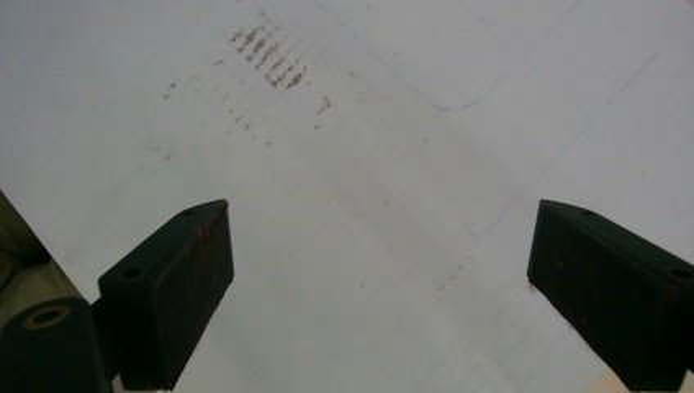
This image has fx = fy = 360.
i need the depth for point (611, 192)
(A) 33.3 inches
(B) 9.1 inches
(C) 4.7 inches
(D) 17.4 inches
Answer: B
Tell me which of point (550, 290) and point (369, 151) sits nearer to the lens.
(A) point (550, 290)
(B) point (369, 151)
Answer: A
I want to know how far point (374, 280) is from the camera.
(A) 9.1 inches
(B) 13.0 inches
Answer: A
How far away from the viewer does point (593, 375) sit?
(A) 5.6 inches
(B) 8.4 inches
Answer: B
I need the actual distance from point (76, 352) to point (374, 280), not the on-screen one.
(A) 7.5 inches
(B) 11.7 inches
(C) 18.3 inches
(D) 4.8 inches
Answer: A
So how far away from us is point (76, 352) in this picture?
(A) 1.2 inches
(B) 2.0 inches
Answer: B
